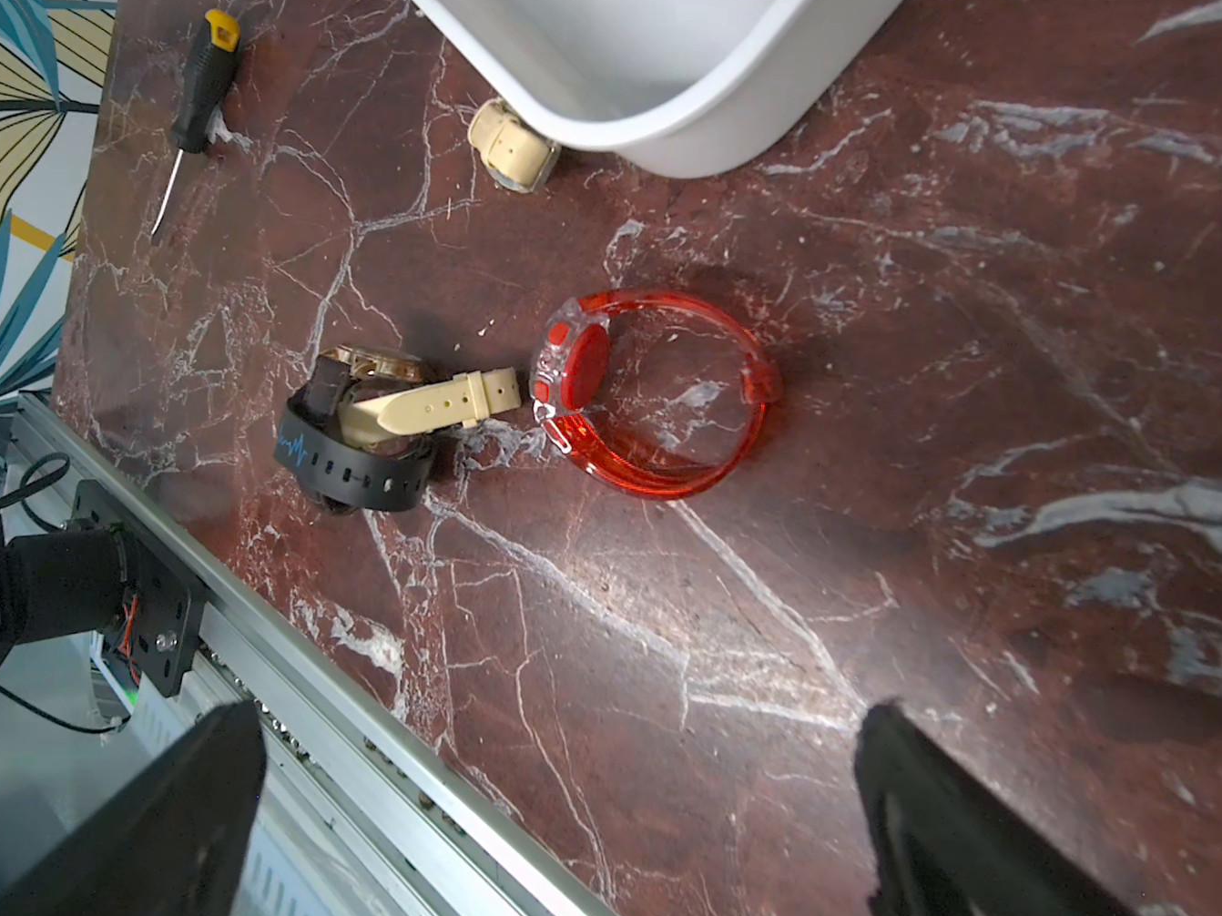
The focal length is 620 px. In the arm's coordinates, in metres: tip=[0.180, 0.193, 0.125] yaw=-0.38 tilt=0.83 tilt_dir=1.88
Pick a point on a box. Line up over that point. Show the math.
Box: at (679, 124)
Where the gripper would land: (763, 609)
Error right in the image: about 0.003 m
Error up in the image: about 0.116 m
Image right, in the arm's axes = (cos(yaw), sin(yaw)) = (cos(-0.38), sin(-0.38)) = (0.929, -0.371)
Image up, in the arm's axes = (-sin(yaw), cos(yaw)) = (0.371, 0.929)
Move = error right * image right + error up * image up = 0.003 * (0.929, -0.371) + 0.116 * (0.371, 0.929) = (0.046, 0.107) m
Target = tip + move = (0.180, 0.193) + (0.046, 0.107) = (0.226, 0.300) m
Distance to move = sqrt(0.046^2 + 0.107^2) = 0.116 m
Lined up before the move (within 0.02 m)? 0.116 >= 0.02, so no
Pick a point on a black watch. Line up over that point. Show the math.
Black watch: at (351, 452)
Where the gripper would land: (763, 609)
Error right in the image: about -0.131 m
Error up in the image: about 0.045 m
Image right, in the arm's axes = (cos(yaw), sin(yaw)) = (cos(-0.38), sin(-0.38)) = (0.929, -0.371)
Image up, in the arm's axes = (-sin(yaw), cos(yaw)) = (0.371, 0.929)
Move = error right * image right + error up * image up = -0.131 * (0.929, -0.371) + 0.045 * (0.371, 0.929) = (-0.105, 0.090) m
Target = tip + move = (0.180, 0.193) + (-0.105, 0.090) = (0.075, 0.283) m
Distance to move = sqrt((-0.105)^2 + 0.090^2) = 0.138 m
Lined up before the move (within 0.02 m)? 0.138 >= 0.02, so no
